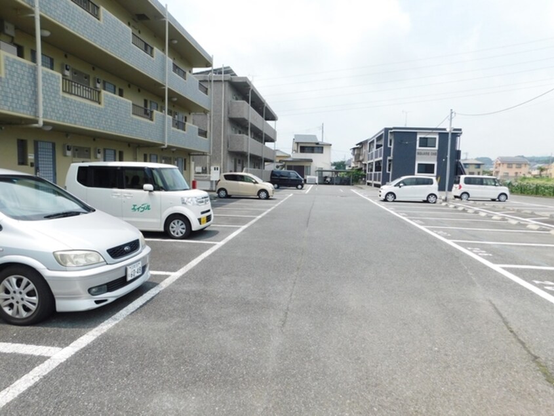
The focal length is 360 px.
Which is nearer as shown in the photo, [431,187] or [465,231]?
[465,231]

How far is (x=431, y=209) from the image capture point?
17963 millimetres

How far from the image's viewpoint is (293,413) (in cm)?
245

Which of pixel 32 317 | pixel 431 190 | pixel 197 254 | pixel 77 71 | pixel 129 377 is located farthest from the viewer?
pixel 431 190

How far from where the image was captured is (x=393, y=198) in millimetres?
22619

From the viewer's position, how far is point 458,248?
825 centimetres

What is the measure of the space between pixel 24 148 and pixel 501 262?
1260cm

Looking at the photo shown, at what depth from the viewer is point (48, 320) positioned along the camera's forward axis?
3.82m

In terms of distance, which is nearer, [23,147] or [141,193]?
[141,193]

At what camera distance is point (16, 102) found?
8.48 m

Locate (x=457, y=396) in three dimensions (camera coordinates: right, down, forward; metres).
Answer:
(1.33, 1.38, 2.66)

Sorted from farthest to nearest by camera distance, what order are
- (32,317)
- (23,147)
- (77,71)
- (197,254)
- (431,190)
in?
(431,190) > (77,71) > (23,147) > (197,254) > (32,317)

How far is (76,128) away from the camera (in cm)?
1087

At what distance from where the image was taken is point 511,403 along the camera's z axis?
2.59 m

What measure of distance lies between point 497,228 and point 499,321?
9.15m

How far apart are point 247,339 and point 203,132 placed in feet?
82.9

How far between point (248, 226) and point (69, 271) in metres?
7.47

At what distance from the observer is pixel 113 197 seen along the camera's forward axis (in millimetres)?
8526

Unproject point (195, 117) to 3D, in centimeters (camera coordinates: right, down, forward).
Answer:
(-650, -726, 2897)

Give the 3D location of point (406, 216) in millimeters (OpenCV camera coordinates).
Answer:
(5249, 330, 14738)

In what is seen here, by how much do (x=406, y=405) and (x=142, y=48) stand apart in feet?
59.2

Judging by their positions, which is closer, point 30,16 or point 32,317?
point 32,317

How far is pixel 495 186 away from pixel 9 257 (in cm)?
2796
